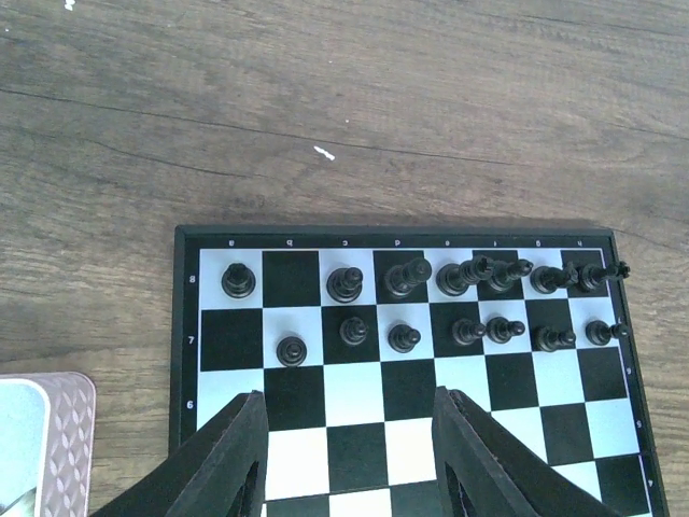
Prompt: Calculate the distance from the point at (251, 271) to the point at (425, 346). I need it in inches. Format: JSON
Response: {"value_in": 4.1}

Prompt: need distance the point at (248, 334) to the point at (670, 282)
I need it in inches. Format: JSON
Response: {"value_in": 11.8}

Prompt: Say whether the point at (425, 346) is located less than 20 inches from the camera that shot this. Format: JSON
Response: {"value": true}

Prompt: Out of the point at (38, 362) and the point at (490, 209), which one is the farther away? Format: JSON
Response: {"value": "point at (490, 209)"}

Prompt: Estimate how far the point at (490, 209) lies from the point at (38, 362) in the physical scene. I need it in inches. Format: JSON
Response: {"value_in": 11.0}

